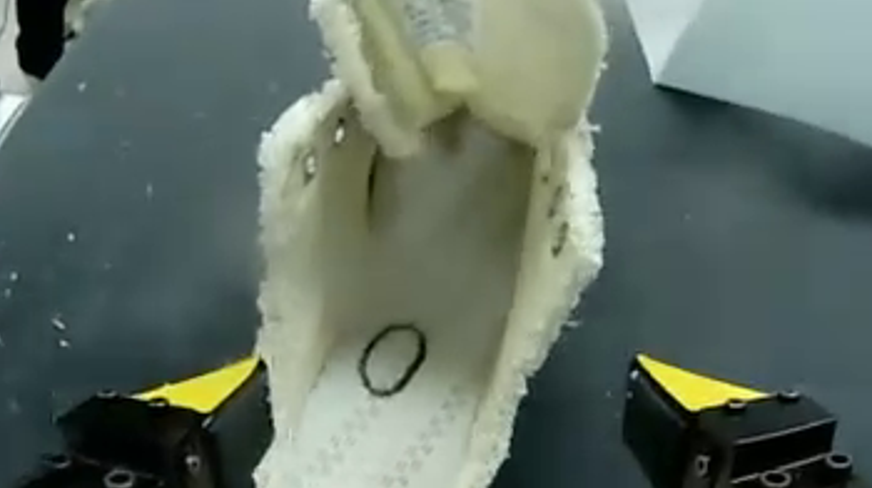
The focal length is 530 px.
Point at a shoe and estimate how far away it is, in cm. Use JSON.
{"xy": [387, 215], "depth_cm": 21.1}
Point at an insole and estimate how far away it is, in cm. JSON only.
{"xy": [377, 456], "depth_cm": 16.5}
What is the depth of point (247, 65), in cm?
28.0
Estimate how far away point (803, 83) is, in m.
0.322
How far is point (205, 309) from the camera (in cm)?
19.9
